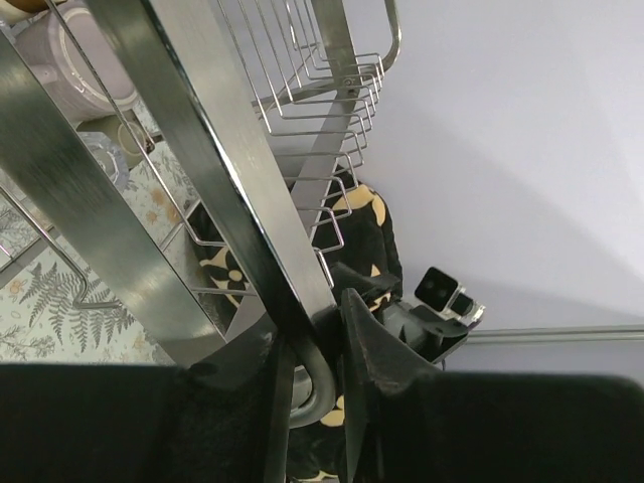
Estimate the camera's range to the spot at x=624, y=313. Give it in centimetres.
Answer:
86.3
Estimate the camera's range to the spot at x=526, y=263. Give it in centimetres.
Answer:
81.1
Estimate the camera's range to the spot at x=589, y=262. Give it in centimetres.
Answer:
77.1
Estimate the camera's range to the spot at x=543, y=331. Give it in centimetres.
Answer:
95.5
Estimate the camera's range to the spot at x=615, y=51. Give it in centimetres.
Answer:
49.7
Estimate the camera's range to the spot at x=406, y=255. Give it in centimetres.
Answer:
86.6
